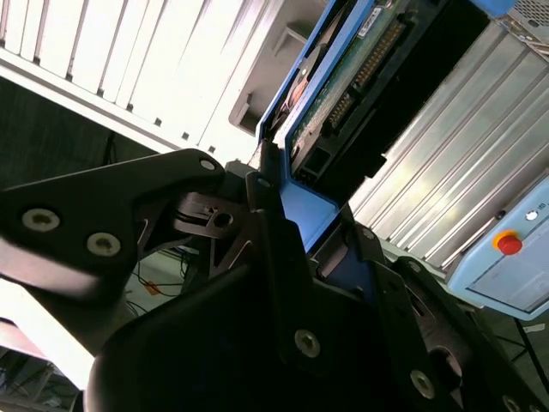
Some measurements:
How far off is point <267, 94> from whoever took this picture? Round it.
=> 17 in
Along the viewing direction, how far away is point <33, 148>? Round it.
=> 52 in
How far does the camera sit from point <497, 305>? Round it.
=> 23 in
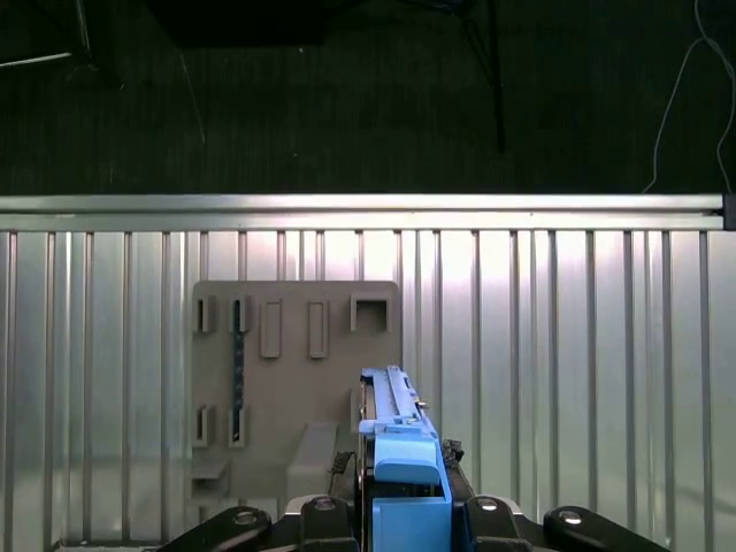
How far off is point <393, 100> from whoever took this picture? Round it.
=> 50 in
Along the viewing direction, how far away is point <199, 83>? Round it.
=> 51 in
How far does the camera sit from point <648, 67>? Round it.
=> 51 in
